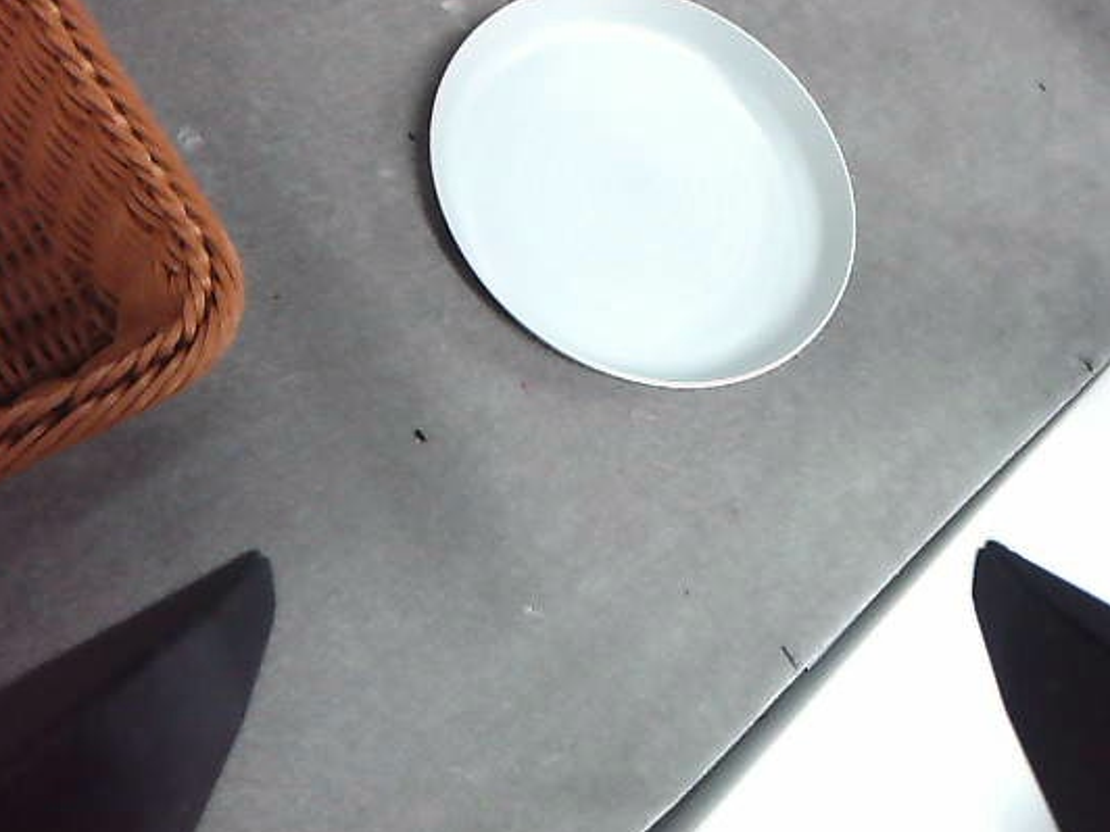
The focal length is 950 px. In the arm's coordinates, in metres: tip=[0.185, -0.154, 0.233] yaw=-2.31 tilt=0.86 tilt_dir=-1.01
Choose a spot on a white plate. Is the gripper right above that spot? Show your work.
White plate: pixel (643, 184)
Going straight down, the gripper lands at: (439, 721)
Gap right in the picture ≈ 0.068 m
Gap up in the picture ≈ 0.213 m
Picture right, in the arm's axes = (cos(yaw), sin(yaw)) = (cos(-2.31), sin(-2.31)) = (-0.674, -0.739)
Picture up, in the arm's axes = (-sin(yaw), cos(yaw)) = (0.739, -0.674)
Move = gap right × picture right + gap up × picture up = 0.068 × (-0.674, -0.739) + 0.213 × (0.739, -0.674) = (0.112, -0.194) m
Goal = tip + move = (0.185, -0.154) + (0.112, -0.194) = (0.297, -0.348) m
Length of the move = √(0.112² + (-0.194)²) = 0.224 m
Lined up (within 0.02 m)? 0.224 ≥ 0.02, so no
